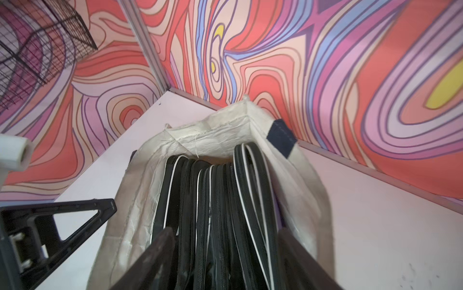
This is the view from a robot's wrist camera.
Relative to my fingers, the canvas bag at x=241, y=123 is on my right.
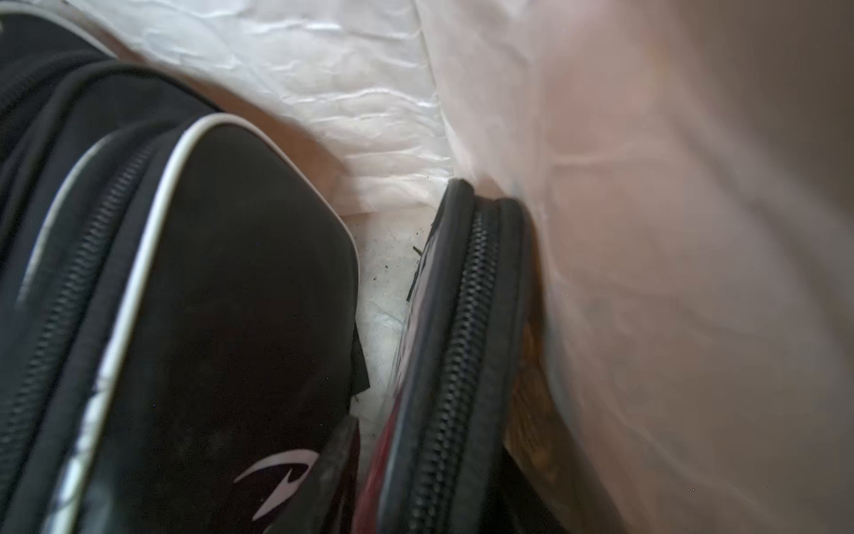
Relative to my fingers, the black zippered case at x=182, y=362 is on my left.
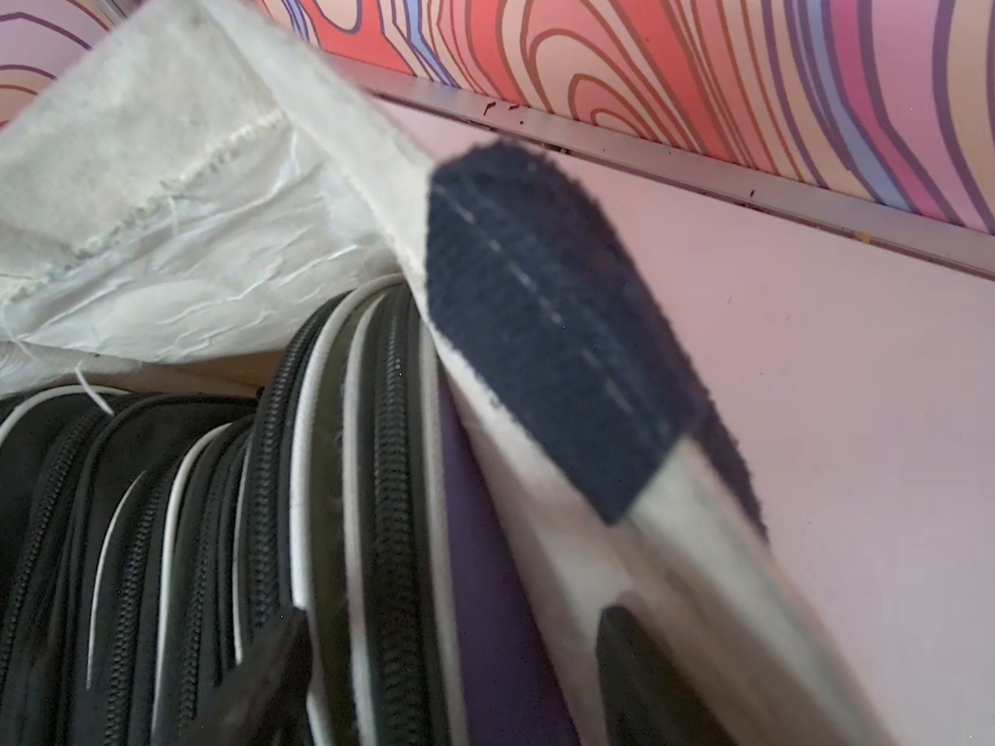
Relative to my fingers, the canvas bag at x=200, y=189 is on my left.
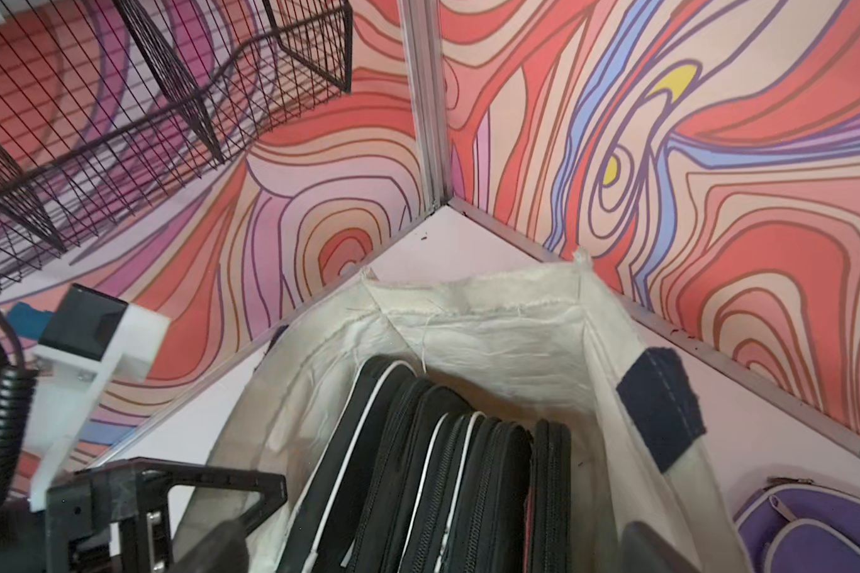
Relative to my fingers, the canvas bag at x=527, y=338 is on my right.
